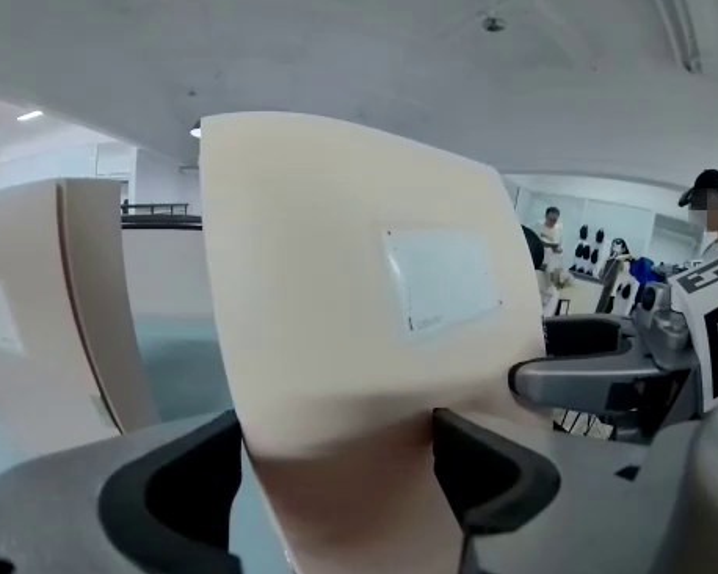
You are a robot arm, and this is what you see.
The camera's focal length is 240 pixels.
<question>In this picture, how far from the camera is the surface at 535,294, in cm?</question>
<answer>18.1 centimetres or so.</answer>
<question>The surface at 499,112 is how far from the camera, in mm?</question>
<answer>2874 millimetres.</answer>
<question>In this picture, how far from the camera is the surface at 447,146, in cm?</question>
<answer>Maybe 398.1 centimetres.</answer>
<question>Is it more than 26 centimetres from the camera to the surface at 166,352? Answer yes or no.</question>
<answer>yes</answer>
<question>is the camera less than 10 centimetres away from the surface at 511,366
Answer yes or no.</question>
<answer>no</answer>
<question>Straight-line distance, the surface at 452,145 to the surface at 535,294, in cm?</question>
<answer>Estimated: 476.4 centimetres.</answer>
